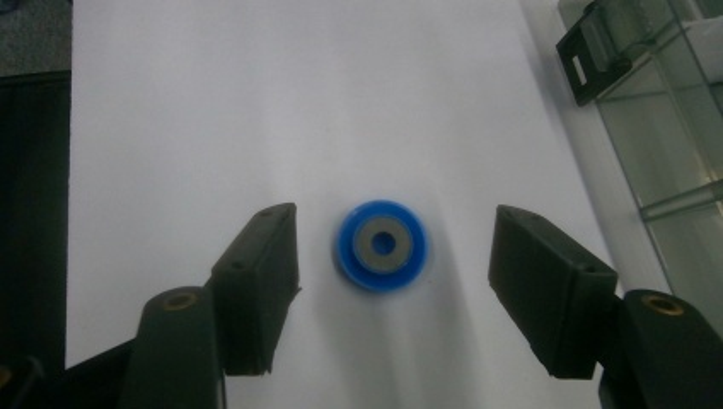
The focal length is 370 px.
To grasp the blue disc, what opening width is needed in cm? The blue disc has a width of 2.9 cm.
